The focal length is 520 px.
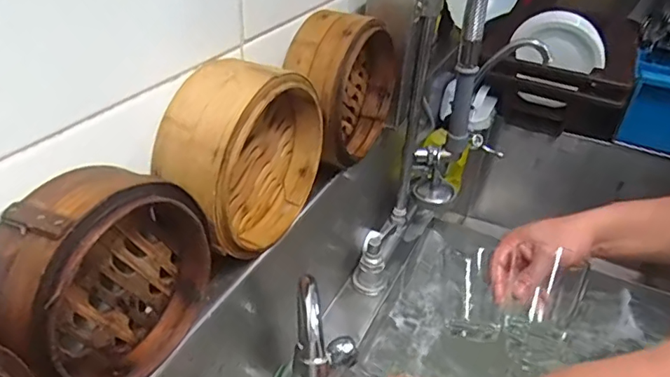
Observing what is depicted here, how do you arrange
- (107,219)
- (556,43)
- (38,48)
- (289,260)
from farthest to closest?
(556,43) → (289,260) → (38,48) → (107,219)

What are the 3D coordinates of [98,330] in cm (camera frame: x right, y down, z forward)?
(-15.9, 9.6, 35.2)

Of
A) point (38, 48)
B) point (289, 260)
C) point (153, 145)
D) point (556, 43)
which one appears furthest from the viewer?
point (556, 43)

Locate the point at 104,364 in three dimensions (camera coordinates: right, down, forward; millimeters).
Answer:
(-158, 120, 358)

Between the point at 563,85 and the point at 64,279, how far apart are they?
1071mm

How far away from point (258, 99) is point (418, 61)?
318 mm

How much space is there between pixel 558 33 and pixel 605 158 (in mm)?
297

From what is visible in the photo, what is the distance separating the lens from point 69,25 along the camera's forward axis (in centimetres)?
50.5

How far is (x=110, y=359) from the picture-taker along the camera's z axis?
363 mm

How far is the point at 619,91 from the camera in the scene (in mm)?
1058

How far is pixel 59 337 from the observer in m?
0.325

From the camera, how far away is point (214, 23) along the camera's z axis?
47.0cm

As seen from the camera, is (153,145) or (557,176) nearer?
(153,145)

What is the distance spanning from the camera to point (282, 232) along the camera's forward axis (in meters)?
0.498

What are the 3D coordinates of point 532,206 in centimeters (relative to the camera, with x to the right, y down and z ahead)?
(51.1, 4.6, 135.4)

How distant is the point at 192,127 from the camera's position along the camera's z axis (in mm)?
394

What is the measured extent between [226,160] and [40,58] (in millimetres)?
270

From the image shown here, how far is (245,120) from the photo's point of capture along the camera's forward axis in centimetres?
39.2

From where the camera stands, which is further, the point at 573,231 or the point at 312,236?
the point at 312,236

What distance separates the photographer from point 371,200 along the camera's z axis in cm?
84.0

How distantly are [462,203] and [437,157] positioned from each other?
71.0 cm

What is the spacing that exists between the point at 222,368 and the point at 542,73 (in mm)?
882

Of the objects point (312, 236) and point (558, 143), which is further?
point (558, 143)
